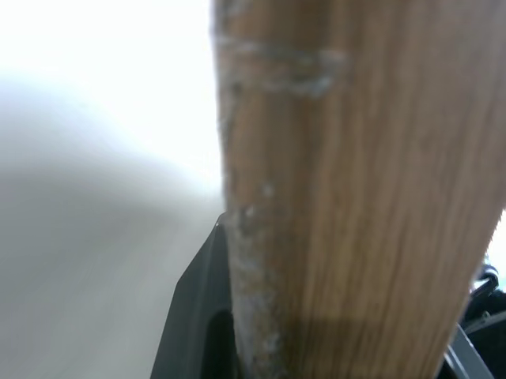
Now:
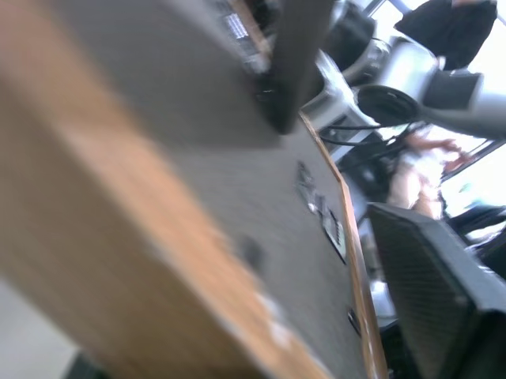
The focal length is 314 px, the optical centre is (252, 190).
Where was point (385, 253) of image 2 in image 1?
on the gripper
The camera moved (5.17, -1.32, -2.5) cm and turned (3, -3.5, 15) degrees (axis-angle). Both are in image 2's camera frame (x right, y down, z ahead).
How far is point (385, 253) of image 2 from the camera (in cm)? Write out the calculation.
Same point in image 1: it moves with the camera, so can't triangulate
Depth by eye ~ 9.2 cm
